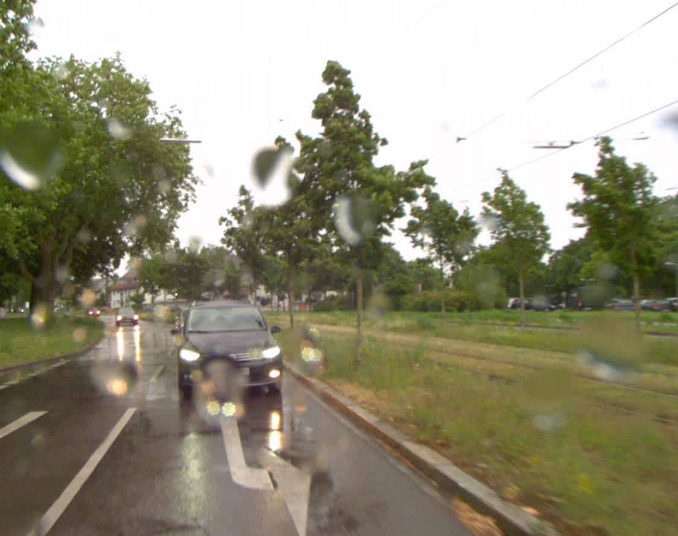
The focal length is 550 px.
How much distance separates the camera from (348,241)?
432 inches

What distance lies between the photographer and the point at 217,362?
8358mm

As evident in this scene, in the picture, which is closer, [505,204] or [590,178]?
[590,178]

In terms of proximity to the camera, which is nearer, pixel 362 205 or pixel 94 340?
pixel 362 205

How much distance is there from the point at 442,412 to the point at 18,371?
451 inches

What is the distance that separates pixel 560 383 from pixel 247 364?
238 inches

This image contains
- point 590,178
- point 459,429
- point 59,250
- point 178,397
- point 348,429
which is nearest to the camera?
point 459,429

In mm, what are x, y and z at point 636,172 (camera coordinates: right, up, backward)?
(8207, 2629, -18128)

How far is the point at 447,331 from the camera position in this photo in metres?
24.6

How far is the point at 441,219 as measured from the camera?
28150 millimetres

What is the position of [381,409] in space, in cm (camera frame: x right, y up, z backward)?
(50, -197, -771)

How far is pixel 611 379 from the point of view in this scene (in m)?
11.4

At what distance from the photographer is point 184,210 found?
31.8 metres

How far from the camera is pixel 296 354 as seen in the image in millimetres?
13192

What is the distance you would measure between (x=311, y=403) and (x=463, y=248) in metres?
20.8

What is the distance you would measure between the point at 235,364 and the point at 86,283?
47960mm

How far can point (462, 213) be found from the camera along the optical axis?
29673mm

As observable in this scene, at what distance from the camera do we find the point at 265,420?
760 centimetres

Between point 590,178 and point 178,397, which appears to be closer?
point 178,397

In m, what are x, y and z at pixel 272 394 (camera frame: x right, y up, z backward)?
(-1.17, -2.07, -8.79)

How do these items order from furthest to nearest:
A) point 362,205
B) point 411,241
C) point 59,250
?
1. point 59,250
2. point 411,241
3. point 362,205

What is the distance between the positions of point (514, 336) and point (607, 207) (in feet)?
17.1

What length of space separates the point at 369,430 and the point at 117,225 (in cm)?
3630
